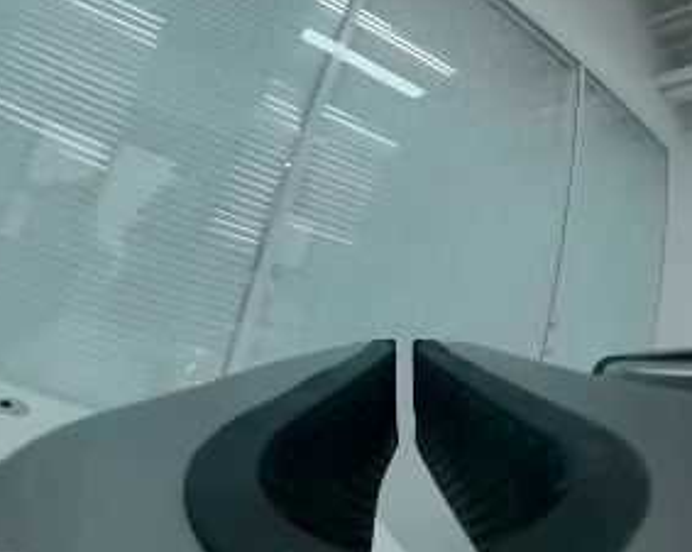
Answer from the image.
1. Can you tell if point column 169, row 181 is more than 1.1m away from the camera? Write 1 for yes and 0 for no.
0
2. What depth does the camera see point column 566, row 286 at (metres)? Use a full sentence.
The camera sees point column 566, row 286 at a depth of 1.33m.
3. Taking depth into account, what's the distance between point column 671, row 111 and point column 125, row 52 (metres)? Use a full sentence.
The real-world distance between point column 671, row 111 and point column 125, row 52 is approximately 2.83m.
